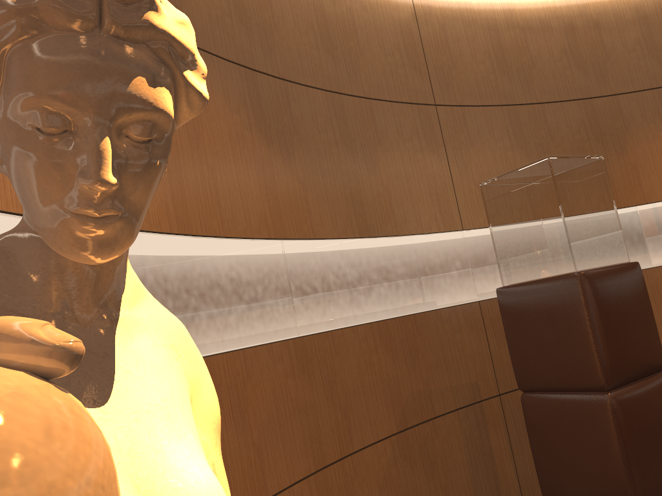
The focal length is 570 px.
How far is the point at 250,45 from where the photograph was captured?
247 cm

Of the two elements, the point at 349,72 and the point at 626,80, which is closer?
the point at 349,72

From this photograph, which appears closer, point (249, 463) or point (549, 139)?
point (249, 463)

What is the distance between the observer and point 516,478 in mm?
3031

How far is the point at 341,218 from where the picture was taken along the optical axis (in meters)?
2.68

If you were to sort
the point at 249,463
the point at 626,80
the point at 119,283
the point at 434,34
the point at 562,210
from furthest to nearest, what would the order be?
1. the point at 626,80
2. the point at 434,34
3. the point at 562,210
4. the point at 249,463
5. the point at 119,283

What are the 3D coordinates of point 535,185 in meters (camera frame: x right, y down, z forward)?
(0.88, -0.27, 2.48)

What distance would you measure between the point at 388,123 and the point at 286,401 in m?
1.62

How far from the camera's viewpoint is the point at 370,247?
2.78 m

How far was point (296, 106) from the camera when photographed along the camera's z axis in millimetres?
2625

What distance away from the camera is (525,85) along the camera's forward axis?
363 centimetres

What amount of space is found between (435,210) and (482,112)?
79cm

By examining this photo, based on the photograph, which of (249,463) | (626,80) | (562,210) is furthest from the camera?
(626,80)

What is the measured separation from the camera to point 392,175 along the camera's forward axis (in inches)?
118

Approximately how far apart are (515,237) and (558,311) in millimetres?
390

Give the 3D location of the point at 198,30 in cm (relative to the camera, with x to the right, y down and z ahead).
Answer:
(-51, -84, 221)

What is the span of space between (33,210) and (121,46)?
0.15 m

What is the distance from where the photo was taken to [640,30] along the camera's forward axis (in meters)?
3.84

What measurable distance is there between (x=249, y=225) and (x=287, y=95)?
726 mm

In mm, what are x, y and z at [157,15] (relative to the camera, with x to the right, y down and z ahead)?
(-140, -188, 463)

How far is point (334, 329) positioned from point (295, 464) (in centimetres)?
60

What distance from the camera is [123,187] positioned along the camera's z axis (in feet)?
1.51

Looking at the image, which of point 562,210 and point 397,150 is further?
point 397,150
